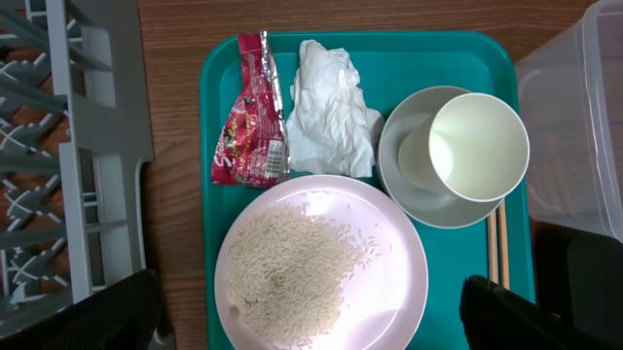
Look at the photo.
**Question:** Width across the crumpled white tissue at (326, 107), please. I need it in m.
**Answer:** Around 0.081 meters, I'd say.

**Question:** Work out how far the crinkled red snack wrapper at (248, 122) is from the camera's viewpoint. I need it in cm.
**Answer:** Roughly 28.8 centimeters.

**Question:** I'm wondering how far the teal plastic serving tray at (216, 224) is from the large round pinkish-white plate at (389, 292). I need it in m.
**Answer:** approx 0.171 meters

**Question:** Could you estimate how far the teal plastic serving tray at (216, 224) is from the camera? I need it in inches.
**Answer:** 11.1 inches.

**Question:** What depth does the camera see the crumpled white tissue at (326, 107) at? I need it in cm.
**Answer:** 27.7 centimeters, roughly.

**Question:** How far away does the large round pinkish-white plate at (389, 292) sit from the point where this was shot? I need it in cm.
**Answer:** 29.4 centimeters, roughly.

